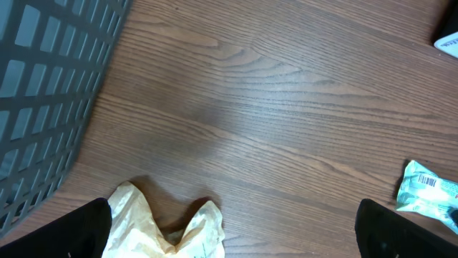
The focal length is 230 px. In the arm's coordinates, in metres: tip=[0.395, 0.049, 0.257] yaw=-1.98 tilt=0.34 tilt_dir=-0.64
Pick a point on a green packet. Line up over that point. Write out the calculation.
Green packet: at (428, 193)
Spot straight below the gripper: (216, 130)
Gap right in the picture ~ 0.348 m
Gap up in the picture ~ -0.103 m
Picture right, in the arm's axes = (cos(yaw), sin(yaw)) = (cos(-1.98), sin(-1.98)) = (-0.398, -0.917)
Picture up, in the arm's axes = (-sin(yaw), cos(yaw)) = (0.917, -0.398)
Move = gap right * picture right + gap up * picture up = 0.348 * (-0.398, -0.917) + (-0.103) * (0.917, -0.398) = (-0.233, -0.278) m
Goal = tip + move = (0.395, 0.049) + (-0.233, -0.278) = (0.162, -0.229) m
Distance to move = sqrt((-0.233)**2 + (-0.278)**2) = 0.363 m
Lined up before the move (within 0.02 m)? 0.363 >= 0.02, so no
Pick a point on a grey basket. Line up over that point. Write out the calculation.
Grey basket: at (59, 33)
Spot straight below the gripper: (216, 130)
Gap right in the picture ~ -0.128 m
Gap up in the picture ~ 0.098 m
Picture right, in the arm's axes = (cos(yaw), sin(yaw)) = (cos(-1.98), sin(-1.98)) = (-0.398, -0.917)
Picture up, in the arm's axes = (-sin(yaw), cos(yaw)) = (0.917, -0.398)
Move = gap right * picture right + gap up * picture up = -0.128 * (-0.398, -0.917) + 0.098 * (0.917, -0.398) = (0.141, 0.078) m
Goal = tip + move = (0.395, 0.049) + (0.141, 0.078) = (0.536, 0.127) m
Distance to move = sqrt(0.141**2 + 0.078**2) = 0.161 m
Lined up before the move (within 0.02 m)? 0.161 >= 0.02, so no
